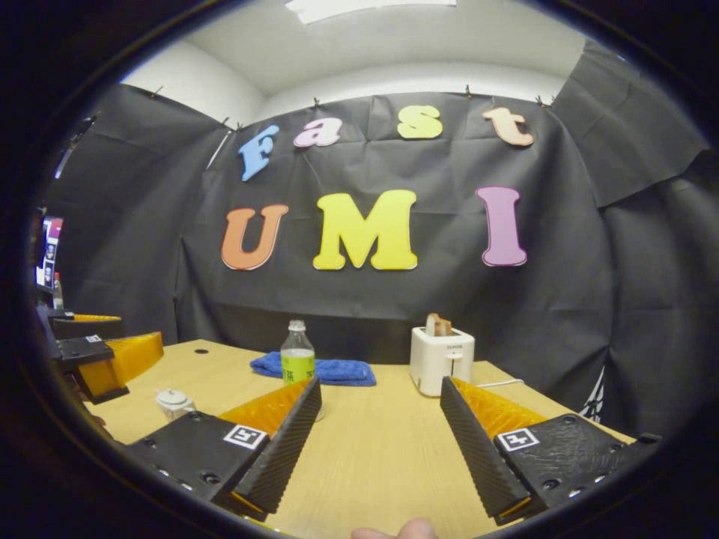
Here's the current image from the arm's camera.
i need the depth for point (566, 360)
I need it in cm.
50.4
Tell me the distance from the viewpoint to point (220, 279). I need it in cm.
93.6
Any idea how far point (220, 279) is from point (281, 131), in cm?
98.0
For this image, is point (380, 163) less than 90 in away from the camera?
Yes.
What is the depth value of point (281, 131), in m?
1.131
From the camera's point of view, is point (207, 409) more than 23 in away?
No.
